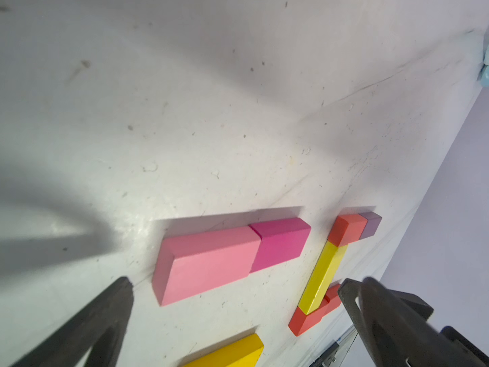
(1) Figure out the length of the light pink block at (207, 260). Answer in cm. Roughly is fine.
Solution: 6 cm
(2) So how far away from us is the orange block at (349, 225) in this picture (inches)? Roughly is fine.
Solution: 10 in
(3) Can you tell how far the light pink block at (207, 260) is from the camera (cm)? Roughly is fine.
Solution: 12 cm
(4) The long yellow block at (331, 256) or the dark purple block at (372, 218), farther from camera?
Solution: the dark purple block
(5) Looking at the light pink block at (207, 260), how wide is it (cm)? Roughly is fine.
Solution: 3 cm
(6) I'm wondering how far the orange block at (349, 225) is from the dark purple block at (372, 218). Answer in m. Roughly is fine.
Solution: 0.08 m
